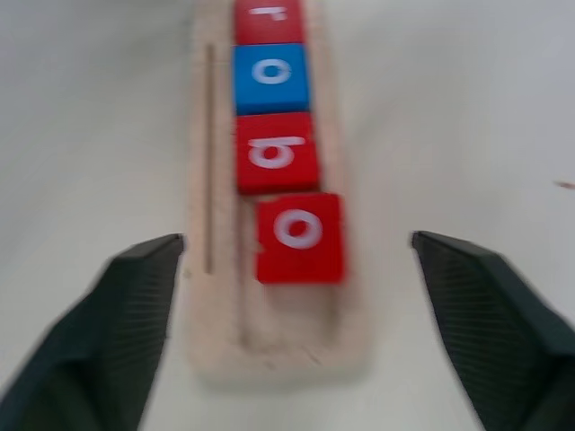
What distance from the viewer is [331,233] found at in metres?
0.117

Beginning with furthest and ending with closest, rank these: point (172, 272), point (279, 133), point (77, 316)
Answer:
point (279, 133) > point (172, 272) > point (77, 316)

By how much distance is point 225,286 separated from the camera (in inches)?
4.75

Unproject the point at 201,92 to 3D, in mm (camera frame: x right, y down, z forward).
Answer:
(-34, -52, 149)

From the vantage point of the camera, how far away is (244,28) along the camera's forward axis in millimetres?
159

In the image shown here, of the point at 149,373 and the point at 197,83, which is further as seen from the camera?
the point at 197,83

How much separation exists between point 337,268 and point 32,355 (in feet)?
0.265

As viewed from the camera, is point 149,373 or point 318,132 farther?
point 318,132

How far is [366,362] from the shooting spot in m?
0.116

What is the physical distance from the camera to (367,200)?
0.135 m

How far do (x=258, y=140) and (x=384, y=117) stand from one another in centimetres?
5.6

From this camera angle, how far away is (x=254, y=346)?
11.8 cm

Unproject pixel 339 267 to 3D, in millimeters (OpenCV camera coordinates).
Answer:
(18, 17, 114)

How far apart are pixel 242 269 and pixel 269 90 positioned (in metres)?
0.072

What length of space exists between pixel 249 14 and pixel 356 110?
0.224ft

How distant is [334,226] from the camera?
0.117 meters

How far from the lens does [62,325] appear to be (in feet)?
0.201

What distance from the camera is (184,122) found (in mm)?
150

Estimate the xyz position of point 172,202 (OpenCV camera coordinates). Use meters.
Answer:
(-0.042, -0.005, 0.135)

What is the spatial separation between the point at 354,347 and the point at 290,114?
0.088 meters

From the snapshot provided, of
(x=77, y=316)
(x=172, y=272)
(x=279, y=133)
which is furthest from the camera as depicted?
(x=279, y=133)
